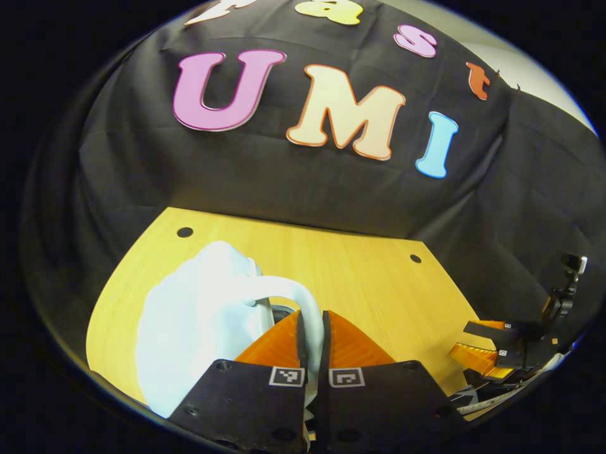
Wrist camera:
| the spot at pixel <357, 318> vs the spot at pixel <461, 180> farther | the spot at pixel <461, 180> |
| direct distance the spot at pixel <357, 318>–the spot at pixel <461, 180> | 76 centimeters |
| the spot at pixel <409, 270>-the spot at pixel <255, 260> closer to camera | the spot at pixel <255, 260> |
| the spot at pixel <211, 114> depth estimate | 41 centimeters |
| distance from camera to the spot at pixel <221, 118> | 42 centimeters |
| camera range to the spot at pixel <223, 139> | 47 centimeters |
